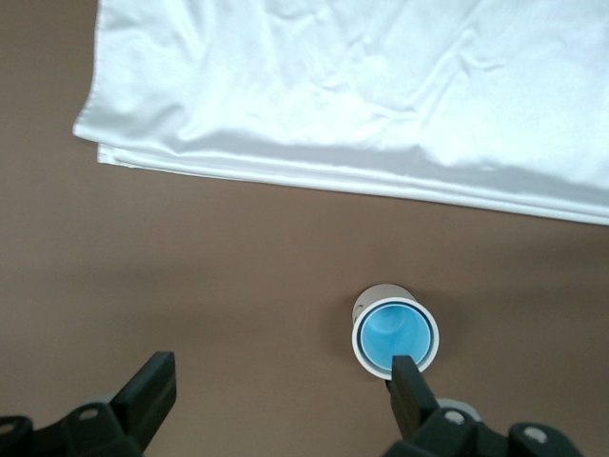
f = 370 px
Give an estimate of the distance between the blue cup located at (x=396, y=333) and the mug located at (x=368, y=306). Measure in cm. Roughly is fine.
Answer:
8 cm
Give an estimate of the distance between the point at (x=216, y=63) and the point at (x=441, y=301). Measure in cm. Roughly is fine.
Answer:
42 cm
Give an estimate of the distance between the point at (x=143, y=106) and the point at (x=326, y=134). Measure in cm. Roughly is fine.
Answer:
24 cm
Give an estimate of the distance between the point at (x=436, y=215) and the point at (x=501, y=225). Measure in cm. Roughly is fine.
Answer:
8 cm
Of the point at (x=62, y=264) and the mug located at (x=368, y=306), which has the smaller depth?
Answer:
the mug located at (x=368, y=306)
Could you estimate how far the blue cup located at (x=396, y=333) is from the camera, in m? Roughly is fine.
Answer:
0.46 m
